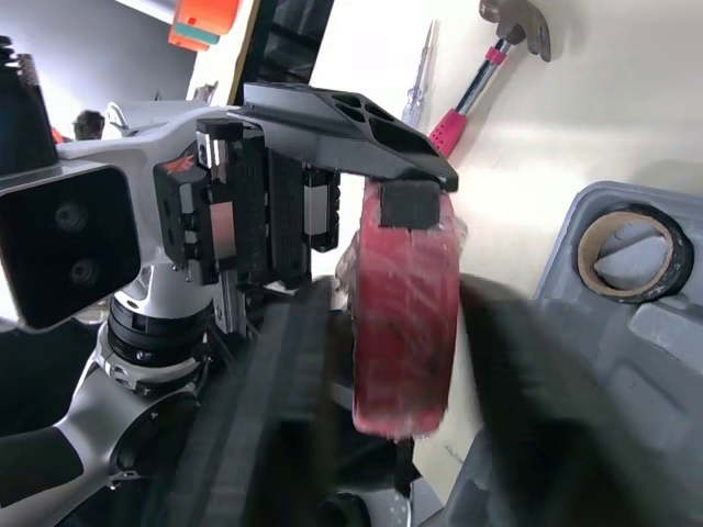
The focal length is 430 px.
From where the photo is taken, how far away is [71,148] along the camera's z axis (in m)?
0.14

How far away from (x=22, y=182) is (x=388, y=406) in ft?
0.36

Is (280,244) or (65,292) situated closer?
(65,292)

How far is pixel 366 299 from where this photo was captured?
8.2 centimetres

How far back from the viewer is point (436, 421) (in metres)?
0.09

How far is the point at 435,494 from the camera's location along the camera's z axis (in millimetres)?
270

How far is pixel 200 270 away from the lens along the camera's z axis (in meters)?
0.14

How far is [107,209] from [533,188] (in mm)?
209

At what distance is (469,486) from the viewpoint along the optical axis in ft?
0.71

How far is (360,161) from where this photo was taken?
111 millimetres

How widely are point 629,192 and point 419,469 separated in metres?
0.20

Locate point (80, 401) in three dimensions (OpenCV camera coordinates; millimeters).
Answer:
(-188, 96, 293)

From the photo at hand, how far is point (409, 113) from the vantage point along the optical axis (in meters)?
0.35

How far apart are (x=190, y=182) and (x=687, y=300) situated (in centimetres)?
18.1

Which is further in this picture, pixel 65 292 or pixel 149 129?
pixel 149 129

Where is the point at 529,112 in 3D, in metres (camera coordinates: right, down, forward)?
(0.104, -0.088, 0.253)

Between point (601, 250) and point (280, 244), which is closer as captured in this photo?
point (280, 244)

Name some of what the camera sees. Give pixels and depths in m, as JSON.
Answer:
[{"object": "brown cardboard core", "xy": [635, 254], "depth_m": 0.176}, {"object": "pink grip", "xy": [448, 131], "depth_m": 0.299}]
